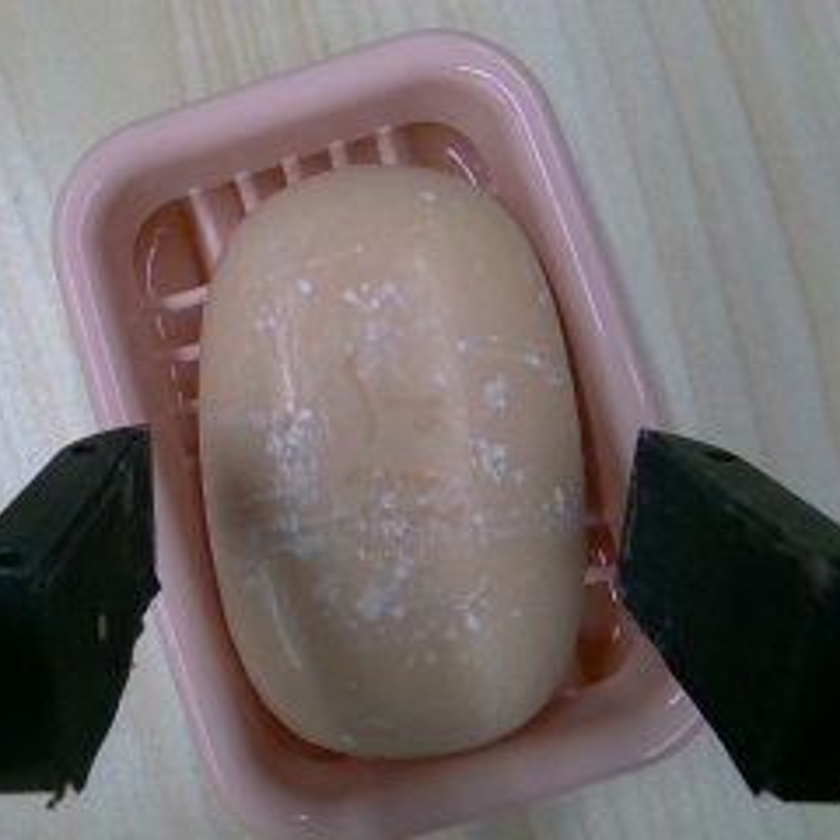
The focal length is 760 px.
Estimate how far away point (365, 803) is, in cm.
11.7
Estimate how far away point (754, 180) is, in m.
0.152
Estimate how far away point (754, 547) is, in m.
0.071
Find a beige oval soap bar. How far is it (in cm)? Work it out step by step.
Position in the image: (393, 456)
Edge pixels: (392, 169), (392, 754)
Apparent size = 754 - 169 = 585 px
Physical size ≈ 8.8 cm
Depth = focal length × physical size / apparent size = 760 × 8.8 / 585 = 11.4 cm
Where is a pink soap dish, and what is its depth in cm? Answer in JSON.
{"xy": [425, 99], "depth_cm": 12.6}
